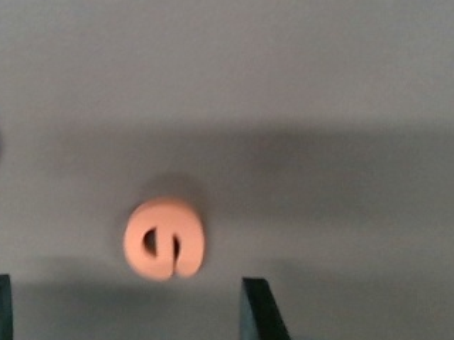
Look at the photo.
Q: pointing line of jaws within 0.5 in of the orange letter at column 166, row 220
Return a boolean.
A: False
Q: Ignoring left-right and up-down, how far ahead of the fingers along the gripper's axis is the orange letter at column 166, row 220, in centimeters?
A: 1.7
